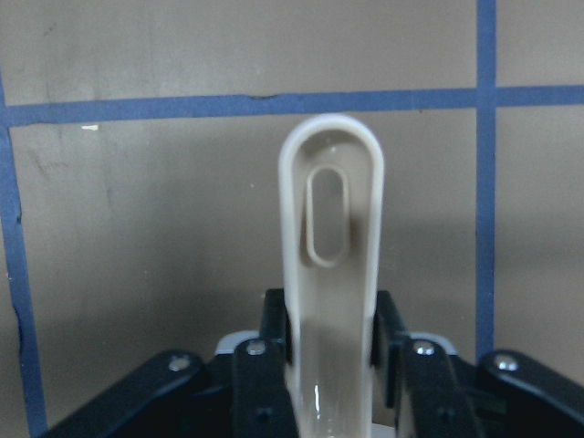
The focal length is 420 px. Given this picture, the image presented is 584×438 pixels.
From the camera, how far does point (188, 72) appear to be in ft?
0.666

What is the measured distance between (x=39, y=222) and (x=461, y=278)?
0.212m

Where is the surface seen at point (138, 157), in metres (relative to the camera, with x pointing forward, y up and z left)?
(0.206, 0.030, 0.077)

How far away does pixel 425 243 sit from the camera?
0.213 metres

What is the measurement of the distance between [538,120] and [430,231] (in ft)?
0.251

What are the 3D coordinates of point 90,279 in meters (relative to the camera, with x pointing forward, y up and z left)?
(0.210, -0.031, 0.102)

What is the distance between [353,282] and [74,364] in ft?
0.509

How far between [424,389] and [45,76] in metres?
0.212

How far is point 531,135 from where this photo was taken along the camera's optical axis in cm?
21.0

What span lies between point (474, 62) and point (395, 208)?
8.1cm

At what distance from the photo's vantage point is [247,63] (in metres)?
0.203

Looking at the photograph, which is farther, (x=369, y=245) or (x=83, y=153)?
(x=83, y=153)

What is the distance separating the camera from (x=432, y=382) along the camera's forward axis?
91 millimetres

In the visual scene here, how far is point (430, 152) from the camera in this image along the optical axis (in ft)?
0.686

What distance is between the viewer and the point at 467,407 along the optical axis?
0.082 m

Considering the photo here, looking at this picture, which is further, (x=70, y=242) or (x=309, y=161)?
(x=70, y=242)

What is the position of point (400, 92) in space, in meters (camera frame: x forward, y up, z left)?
(0.206, 0.061, -0.051)

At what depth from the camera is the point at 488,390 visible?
0.333ft

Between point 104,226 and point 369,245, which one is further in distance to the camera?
point 104,226

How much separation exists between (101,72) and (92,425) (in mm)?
171

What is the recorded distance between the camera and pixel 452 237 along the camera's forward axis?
0.213 meters
